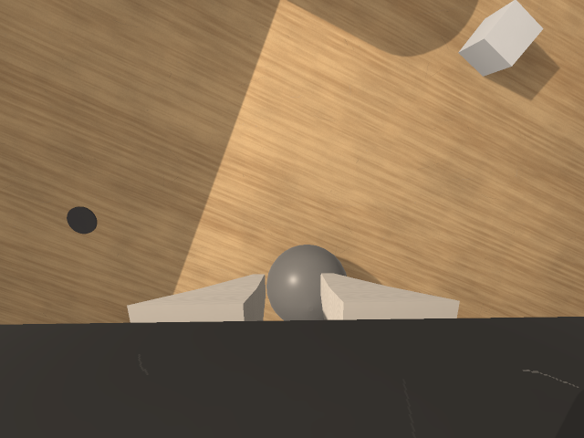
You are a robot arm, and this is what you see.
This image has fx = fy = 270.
Lining my fingers up with the ball takes a sideways move of 6 mm to the right.
Lining my fingers up with the coin takes a sideways move of 184 mm to the left.
Lining my fingers up with the cube takes a sideways move of 142 mm to the right.
Lining my fingers up with the spot at [473, 224] takes a sideways move of 166 mm to the right.
Lining my fingers up with the spot at [37, 89] takes a sideways move of 198 mm to the left.
Lining my fingers up with the spot at [449, 199] takes a sideways move of 141 mm to the right.
